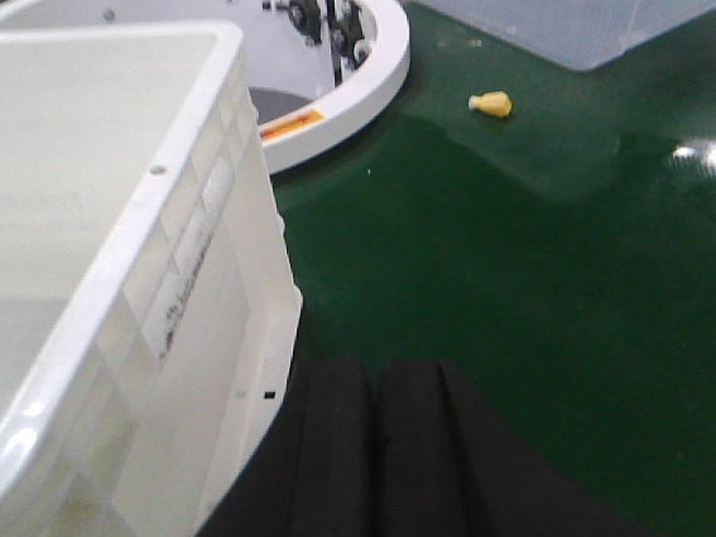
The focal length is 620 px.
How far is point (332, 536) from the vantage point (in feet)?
0.245

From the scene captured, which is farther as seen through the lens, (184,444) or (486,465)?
(184,444)

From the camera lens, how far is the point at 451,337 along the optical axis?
448 millimetres

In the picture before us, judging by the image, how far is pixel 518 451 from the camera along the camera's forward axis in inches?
3.39

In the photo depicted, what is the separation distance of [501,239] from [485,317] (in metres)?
0.088

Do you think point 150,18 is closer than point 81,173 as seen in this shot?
No

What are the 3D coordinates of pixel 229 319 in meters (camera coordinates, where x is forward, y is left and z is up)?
(0.385, 0.078, -0.031)

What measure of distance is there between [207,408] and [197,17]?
0.876 m

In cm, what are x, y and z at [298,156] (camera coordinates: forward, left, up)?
(61.1, 5.7, 11.0)

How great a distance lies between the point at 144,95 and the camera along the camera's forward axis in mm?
362

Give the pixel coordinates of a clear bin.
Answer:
(562,9)

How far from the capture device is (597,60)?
0.709 m

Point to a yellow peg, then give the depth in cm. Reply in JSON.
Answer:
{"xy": [489, 105], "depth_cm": 65.7}

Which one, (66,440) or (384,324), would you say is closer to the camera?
(66,440)

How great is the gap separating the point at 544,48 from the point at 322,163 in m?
0.331

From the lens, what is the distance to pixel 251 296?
0.436 meters

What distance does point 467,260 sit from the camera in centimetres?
50.2

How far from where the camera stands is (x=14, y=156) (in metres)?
0.406

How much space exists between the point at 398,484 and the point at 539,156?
55.5 centimetres
